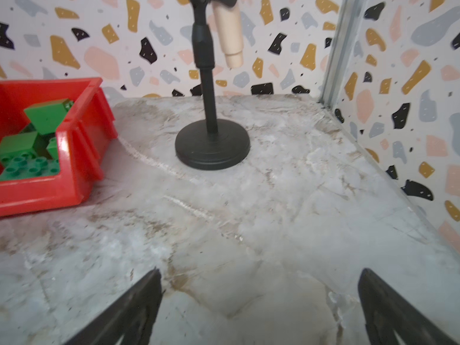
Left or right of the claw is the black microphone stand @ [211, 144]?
left
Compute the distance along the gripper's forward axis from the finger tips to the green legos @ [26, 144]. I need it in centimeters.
around 16 centimeters
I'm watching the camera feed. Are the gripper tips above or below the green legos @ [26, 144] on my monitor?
below
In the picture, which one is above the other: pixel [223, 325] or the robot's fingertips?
the robot's fingertips
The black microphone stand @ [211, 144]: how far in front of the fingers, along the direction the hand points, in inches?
around 8 inches
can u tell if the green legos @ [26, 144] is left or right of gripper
left
